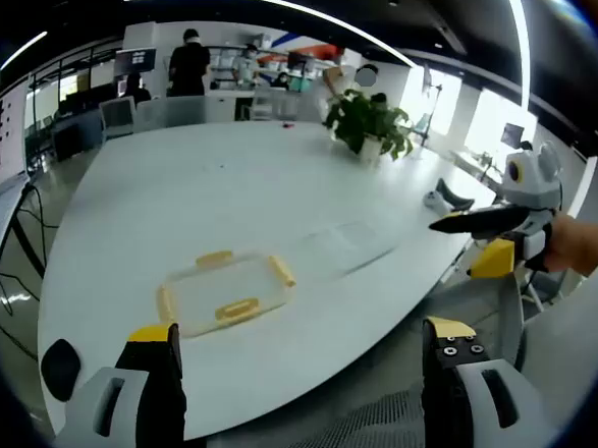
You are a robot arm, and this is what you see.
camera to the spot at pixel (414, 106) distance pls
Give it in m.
Depth: 4.539 metres.
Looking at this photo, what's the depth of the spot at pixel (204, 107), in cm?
Roughly 104.3 centimetres.
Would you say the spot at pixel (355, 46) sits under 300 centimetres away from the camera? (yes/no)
No.
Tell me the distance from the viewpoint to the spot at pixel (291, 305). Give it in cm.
Somewhere near 29.8 centimetres.
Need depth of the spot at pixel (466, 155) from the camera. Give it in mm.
The spot at pixel (466, 155) sits about 3047 millimetres away.
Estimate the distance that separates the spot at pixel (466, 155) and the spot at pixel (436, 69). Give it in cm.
They're about 276.2 centimetres apart.
